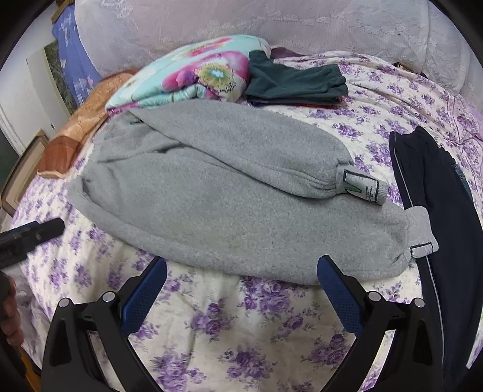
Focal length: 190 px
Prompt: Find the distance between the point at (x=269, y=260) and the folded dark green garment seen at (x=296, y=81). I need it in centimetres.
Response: 42.8 cm.

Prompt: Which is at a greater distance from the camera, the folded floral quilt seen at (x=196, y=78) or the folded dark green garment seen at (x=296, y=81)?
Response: The folded dark green garment.

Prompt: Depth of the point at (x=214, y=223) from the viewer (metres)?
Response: 0.240 m.

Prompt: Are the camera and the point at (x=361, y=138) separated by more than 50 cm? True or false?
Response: False.

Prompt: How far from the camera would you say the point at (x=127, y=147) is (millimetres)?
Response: 327 mm.

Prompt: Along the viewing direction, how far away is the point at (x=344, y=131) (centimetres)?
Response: 32.4 cm.

